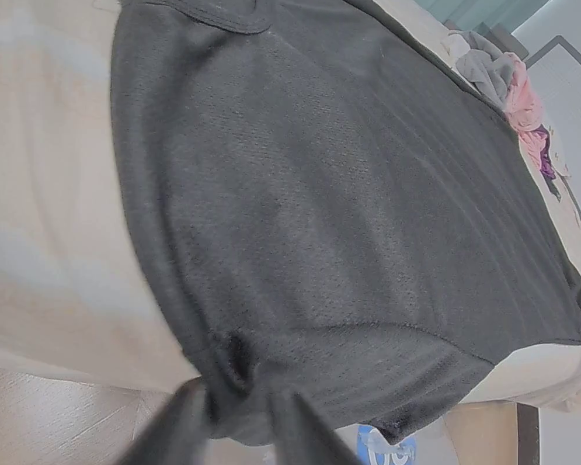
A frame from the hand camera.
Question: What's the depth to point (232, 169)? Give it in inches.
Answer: 3.8 in

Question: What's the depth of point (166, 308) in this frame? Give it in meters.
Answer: 0.081 m

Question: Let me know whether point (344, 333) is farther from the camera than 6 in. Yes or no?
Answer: No

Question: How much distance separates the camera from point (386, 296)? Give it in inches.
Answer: 4.4 in

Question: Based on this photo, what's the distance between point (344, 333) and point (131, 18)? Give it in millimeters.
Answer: 146 mm

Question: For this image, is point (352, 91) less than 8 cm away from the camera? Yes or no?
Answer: No

